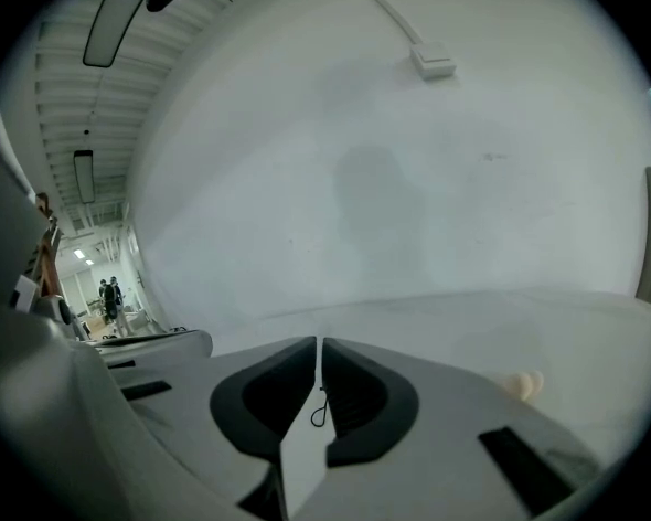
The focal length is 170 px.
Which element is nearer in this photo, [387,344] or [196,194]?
[387,344]

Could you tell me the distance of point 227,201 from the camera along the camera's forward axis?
22.20 inches

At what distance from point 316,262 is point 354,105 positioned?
1.448 feet

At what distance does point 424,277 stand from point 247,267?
23.57 inches

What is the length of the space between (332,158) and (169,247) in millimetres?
1253

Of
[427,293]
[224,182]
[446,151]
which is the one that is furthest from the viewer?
[224,182]

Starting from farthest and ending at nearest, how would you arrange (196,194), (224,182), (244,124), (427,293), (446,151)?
(196,194), (224,182), (244,124), (427,293), (446,151)

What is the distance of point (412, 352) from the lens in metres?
0.252

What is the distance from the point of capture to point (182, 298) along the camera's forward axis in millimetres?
1007

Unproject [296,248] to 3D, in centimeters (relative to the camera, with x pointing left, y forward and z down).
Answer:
(9.0, 50.5, -3.5)

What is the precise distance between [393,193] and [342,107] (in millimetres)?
262

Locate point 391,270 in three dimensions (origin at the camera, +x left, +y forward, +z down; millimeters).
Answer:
(-171, 416, 28)

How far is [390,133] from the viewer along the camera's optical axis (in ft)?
1.033

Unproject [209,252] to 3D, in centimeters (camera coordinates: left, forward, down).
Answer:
(55.9, 69.9, -3.5)

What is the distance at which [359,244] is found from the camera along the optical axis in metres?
0.430

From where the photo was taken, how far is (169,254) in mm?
935

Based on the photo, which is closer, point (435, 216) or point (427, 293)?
point (435, 216)

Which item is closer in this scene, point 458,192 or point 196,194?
point 458,192

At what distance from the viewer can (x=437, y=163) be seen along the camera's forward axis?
300 millimetres

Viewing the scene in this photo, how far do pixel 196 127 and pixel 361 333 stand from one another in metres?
1.069

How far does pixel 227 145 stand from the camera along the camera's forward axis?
0.492 metres

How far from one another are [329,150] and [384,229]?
24.8cm

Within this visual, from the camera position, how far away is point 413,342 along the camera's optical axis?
27.2 centimetres
